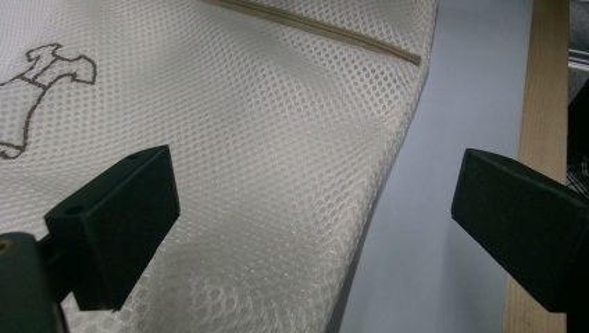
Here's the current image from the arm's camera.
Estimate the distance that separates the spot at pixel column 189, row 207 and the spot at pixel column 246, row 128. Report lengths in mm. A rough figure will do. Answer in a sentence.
They're about 49mm apart.

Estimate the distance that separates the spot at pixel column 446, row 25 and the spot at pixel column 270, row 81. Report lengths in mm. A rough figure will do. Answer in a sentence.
They're about 125mm apart.

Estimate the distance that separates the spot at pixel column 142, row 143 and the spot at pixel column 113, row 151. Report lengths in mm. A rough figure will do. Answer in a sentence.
They're about 14mm apart.

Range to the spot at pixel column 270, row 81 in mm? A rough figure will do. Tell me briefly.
Looks like 168mm.

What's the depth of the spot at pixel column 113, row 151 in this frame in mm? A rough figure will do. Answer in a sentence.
I'd say 149mm.

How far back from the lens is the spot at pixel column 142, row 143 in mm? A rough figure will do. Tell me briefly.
152mm or so.

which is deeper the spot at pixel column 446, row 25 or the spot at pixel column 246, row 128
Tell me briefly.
Looks like the spot at pixel column 446, row 25.

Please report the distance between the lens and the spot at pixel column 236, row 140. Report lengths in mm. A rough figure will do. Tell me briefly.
Somewhere near 151mm.

